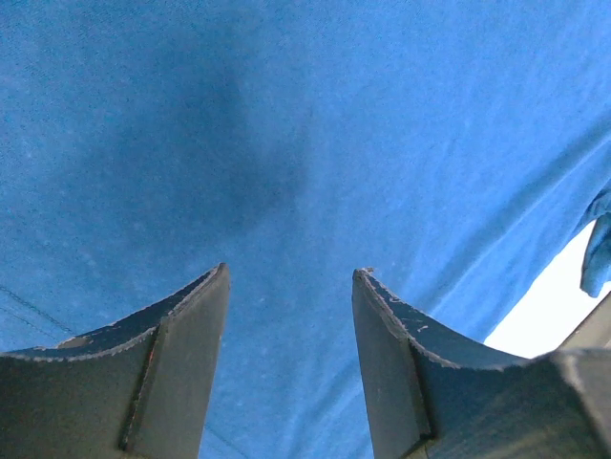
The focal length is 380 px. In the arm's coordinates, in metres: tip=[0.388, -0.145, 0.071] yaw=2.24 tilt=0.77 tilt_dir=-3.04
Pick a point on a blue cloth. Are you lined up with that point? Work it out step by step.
Blue cloth: at (300, 143)
Spot straight below the gripper: (243, 240)
Error right in the image ≈ 0.032 m
Error up in the image ≈ 0.050 m
Image right, in the arm's axes = (cos(yaw), sin(yaw)) = (cos(2.24), sin(2.24)) = (-0.620, 0.784)
Image up, in the arm's axes = (-sin(yaw), cos(yaw)) = (-0.784, -0.620)
Move = error right * image right + error up * image up = 0.032 * (-0.620, 0.784) + 0.050 * (-0.784, -0.620) = (-0.059, -0.006) m
Target = tip + move = (0.388, -0.145) + (-0.059, -0.006) = (0.329, -0.151) m
Distance to move = sqrt((-0.059)^2 + (-0.006)^2) = 0.059 m
Lined up (within 0.02 m)? 0.059 >= 0.02, so no
